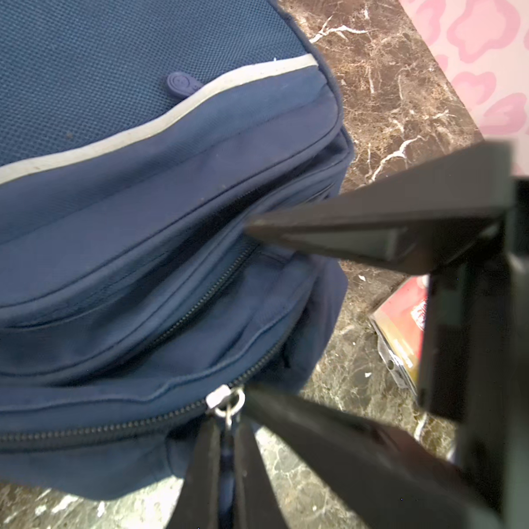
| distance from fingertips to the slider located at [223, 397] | 15 millimetres |
